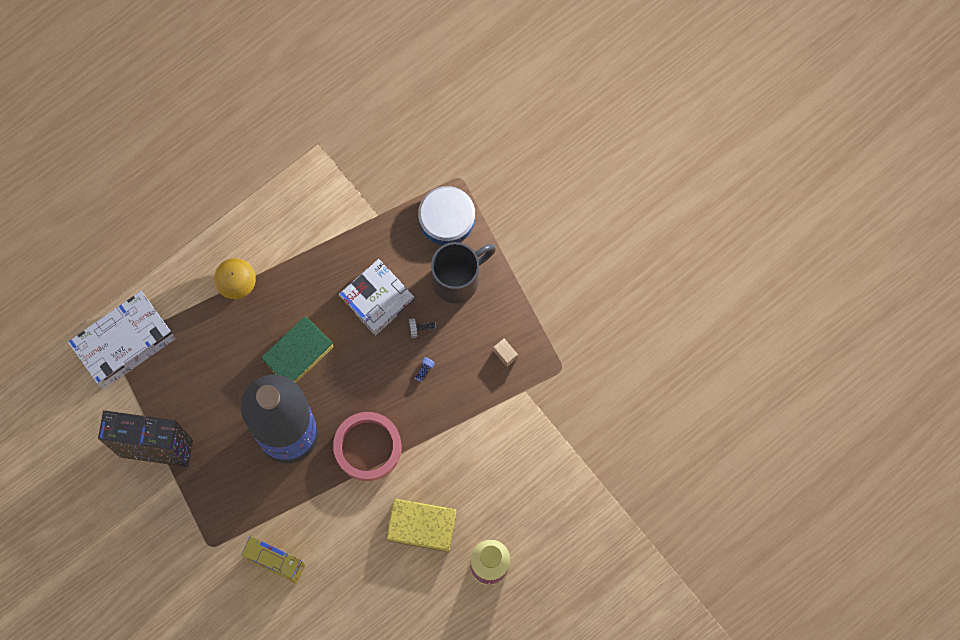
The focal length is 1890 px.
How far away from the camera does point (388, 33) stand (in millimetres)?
3575

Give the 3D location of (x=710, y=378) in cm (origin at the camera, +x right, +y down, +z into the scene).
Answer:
(42.0, 10.6, 343.6)

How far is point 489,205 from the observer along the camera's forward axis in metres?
3.50

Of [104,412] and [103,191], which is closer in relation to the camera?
[104,412]

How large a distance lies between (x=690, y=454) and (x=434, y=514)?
806 mm

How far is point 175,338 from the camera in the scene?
280.9 centimetres

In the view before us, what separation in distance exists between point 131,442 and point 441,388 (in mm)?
473

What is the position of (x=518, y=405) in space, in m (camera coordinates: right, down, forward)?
(0.057, 0.127, 2.796)

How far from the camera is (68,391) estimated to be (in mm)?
2792

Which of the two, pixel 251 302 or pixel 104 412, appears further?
pixel 251 302

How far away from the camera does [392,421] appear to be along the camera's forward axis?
278.8cm

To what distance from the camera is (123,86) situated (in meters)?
3.54

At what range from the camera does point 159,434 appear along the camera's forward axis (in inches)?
102.40

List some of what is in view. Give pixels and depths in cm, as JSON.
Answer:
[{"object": "sponge", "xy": [421, 525], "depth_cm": 273.0}, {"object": "box", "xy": [273, 559], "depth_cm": 265.6}]

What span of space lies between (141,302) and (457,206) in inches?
19.21

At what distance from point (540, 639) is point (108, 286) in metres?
1.19

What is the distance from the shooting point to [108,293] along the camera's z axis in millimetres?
3457

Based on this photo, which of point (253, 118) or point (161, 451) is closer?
point (161, 451)
